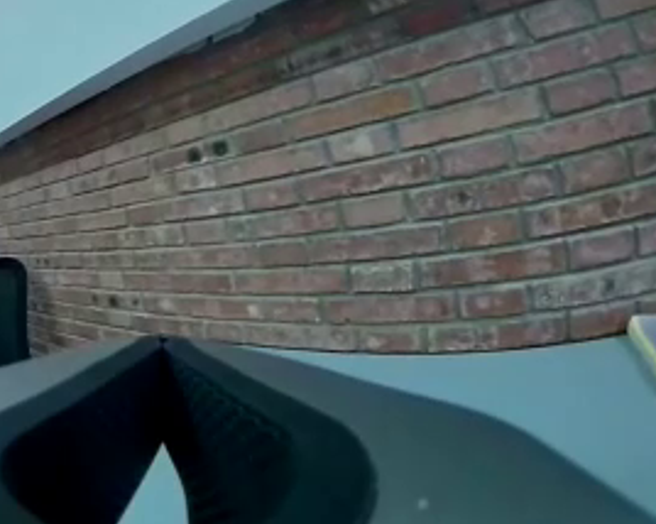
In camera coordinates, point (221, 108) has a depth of 70 cm.
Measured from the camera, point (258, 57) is 65 cm away.
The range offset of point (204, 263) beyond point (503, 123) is 24 cm.
